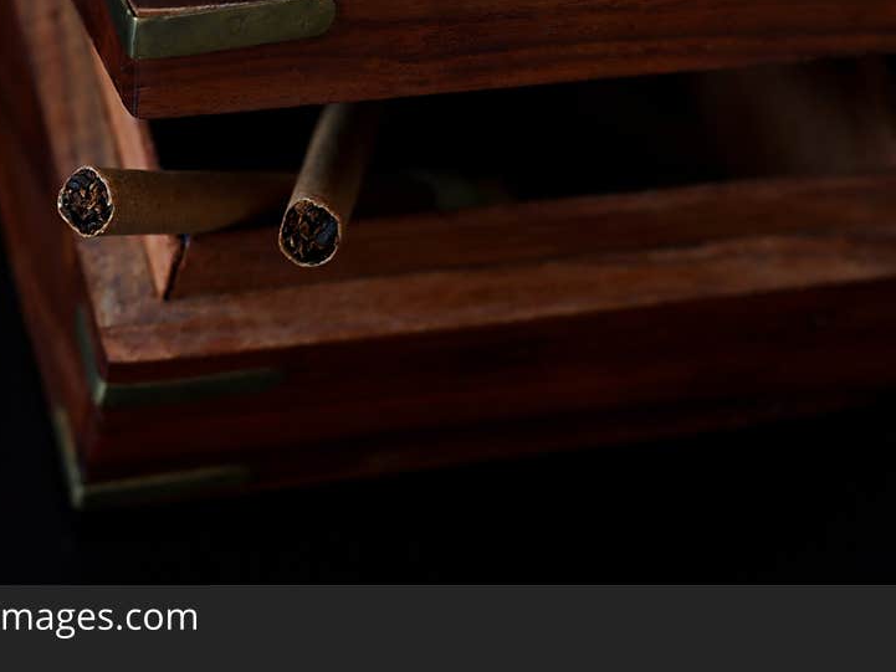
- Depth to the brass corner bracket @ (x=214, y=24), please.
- 31.4 centimeters
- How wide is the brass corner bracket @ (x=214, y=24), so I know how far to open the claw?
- 0.5 centimeters
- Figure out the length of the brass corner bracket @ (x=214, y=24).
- 2.5 centimeters
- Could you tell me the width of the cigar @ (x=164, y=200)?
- 0.7 centimeters
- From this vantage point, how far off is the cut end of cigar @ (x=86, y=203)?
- 31.7 centimeters
